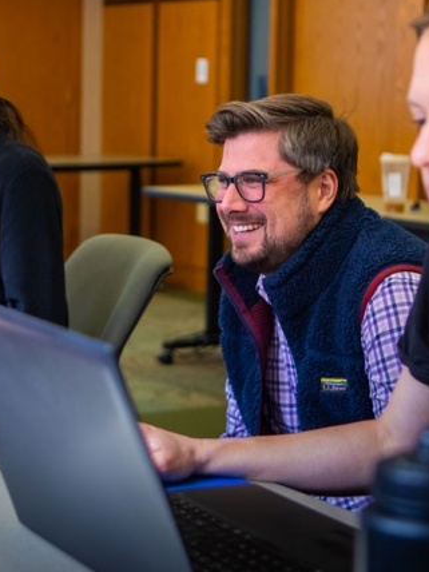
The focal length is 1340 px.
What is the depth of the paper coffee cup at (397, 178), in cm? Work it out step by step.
Edges: (394, 153), (394, 211)
True span ~ 21.3 cm
Span in pixels = 211 - 153 = 58 px
Distance = focal length * true span / span in pixels = 1340 * 21.3 / 58 = 492.1 cm
